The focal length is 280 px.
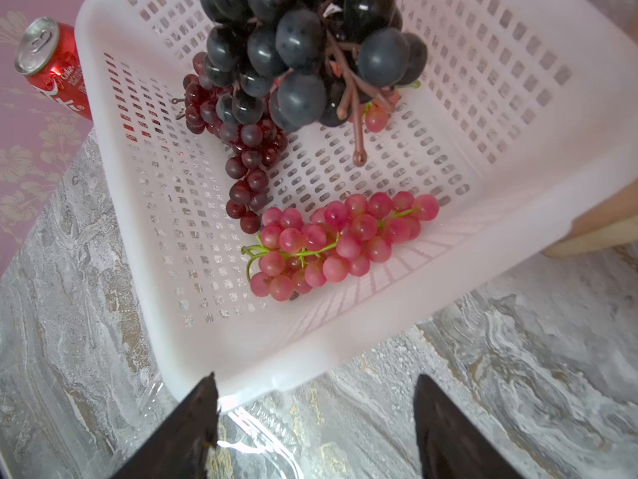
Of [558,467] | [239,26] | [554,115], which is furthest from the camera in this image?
[558,467]

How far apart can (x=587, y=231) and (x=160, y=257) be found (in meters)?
0.24

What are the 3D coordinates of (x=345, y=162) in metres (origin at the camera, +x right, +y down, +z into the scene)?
(0.024, -0.065, 0.254)

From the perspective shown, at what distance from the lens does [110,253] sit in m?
0.33

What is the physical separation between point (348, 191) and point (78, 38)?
26.5 cm

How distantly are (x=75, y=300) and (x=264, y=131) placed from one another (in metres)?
0.30

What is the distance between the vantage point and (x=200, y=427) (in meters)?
0.09

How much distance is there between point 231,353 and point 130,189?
124 mm

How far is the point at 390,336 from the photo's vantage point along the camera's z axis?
5.02 inches

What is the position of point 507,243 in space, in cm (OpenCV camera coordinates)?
(7.8, 0.1, 12.0)

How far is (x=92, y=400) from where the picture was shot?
29.7 centimetres

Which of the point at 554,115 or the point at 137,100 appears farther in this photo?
the point at 137,100

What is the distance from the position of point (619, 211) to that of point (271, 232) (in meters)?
0.19

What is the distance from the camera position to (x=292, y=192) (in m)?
0.26

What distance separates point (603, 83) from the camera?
0.12m

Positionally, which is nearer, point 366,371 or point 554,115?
point 554,115

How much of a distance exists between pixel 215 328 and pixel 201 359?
0.081ft

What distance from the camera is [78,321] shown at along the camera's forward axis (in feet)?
1.05

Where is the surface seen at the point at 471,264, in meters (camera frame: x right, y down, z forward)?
(0.064, 0.010, 0.122)

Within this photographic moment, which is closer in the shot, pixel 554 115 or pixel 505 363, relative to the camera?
pixel 554 115

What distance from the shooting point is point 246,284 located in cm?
23.2

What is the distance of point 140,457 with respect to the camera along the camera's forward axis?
0.07m

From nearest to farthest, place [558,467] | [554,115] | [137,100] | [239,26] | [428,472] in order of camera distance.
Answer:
[428,472] → [239,26] → [554,115] → [558,467] → [137,100]
